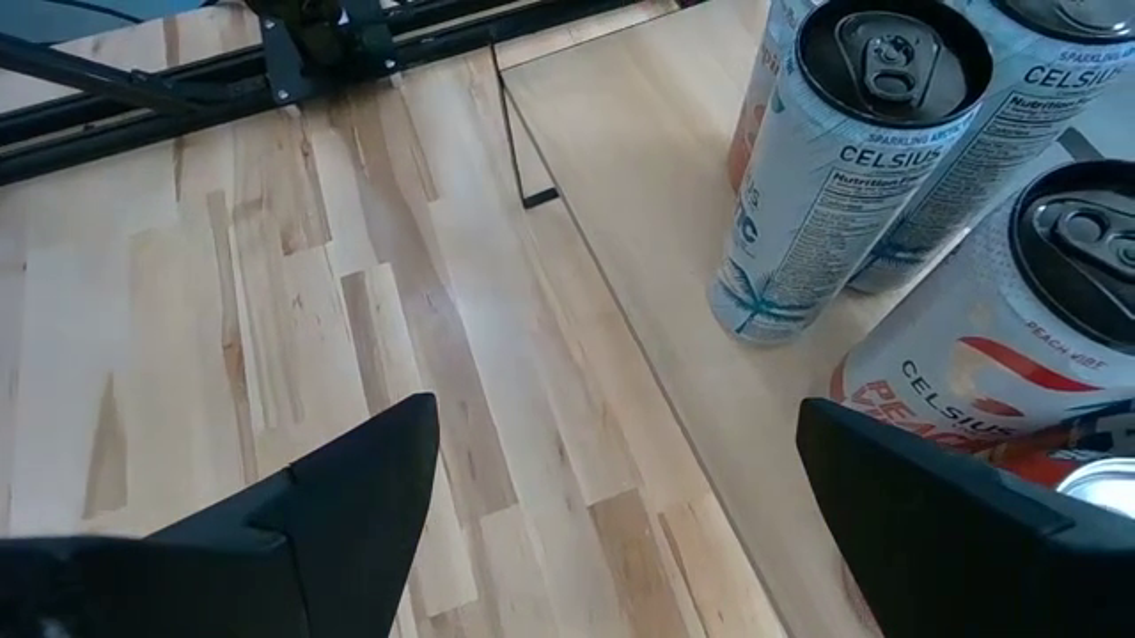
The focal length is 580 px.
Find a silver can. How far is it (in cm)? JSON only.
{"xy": [889, 70], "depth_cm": 16.2}
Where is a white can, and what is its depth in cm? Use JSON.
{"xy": [995, 357], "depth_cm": 15.0}
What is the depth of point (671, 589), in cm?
38.1
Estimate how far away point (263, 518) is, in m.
0.06
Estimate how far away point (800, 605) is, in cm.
24.3
